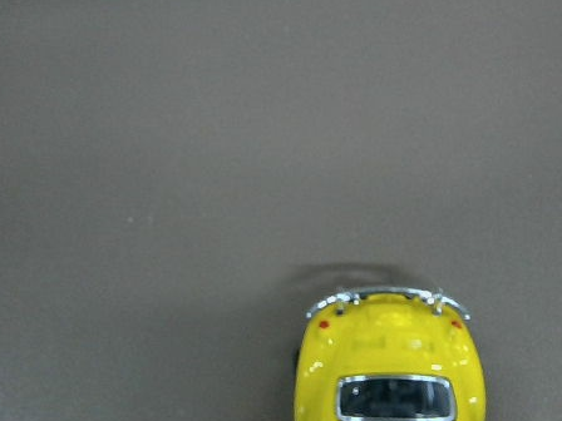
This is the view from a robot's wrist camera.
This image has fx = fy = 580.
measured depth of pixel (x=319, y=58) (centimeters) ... 16.6
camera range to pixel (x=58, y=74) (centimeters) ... 17.3
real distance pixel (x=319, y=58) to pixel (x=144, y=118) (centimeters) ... 5.3
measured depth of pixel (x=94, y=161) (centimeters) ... 17.1
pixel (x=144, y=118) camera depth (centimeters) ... 17.0
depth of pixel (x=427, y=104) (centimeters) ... 16.2
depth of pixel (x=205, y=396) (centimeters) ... 16.5
